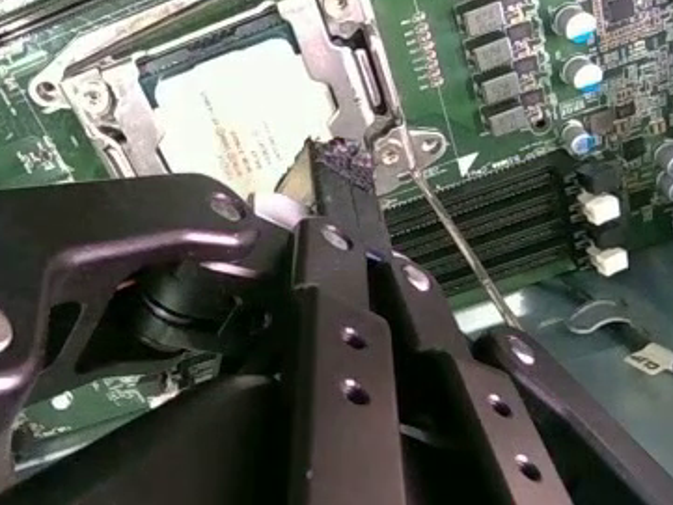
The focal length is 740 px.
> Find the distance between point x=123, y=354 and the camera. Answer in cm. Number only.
10.4
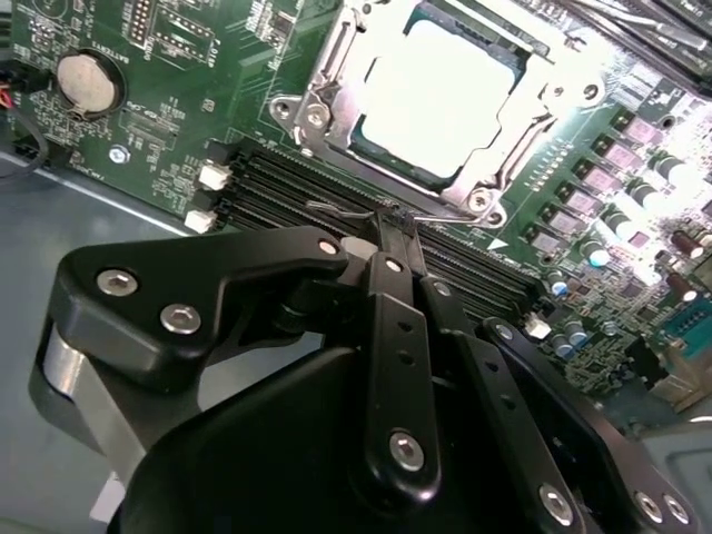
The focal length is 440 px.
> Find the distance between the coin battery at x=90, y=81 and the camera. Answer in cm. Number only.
15.5
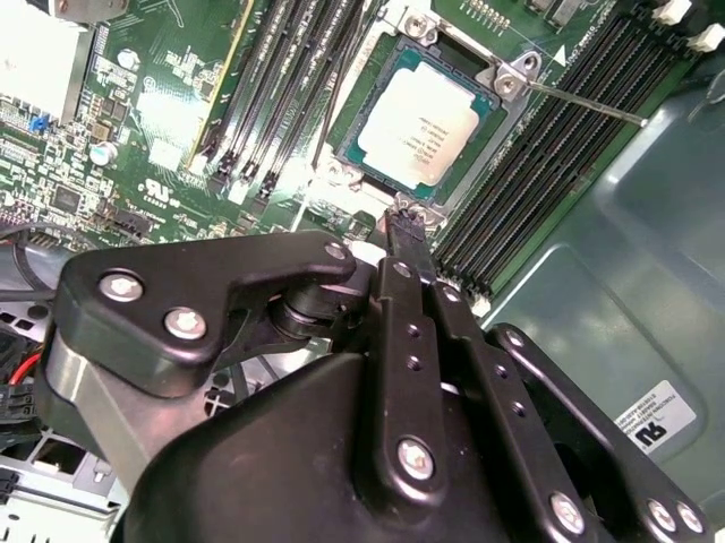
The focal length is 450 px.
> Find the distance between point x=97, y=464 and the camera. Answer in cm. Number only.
21.8
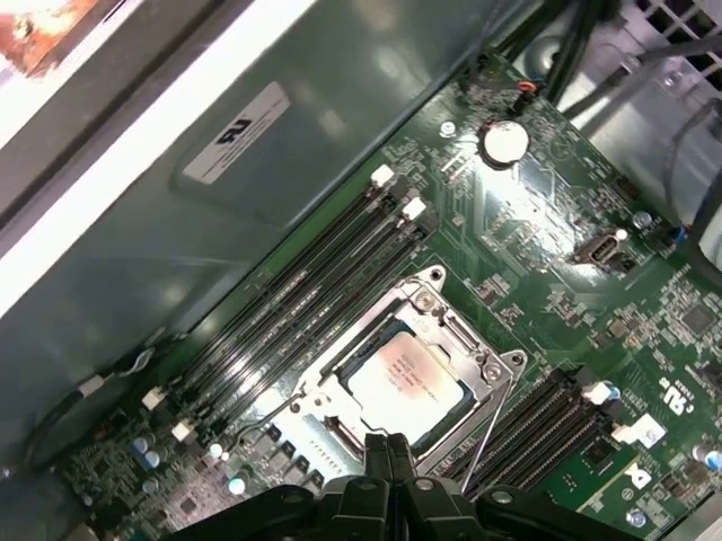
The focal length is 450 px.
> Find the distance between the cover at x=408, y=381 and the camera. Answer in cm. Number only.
20.7
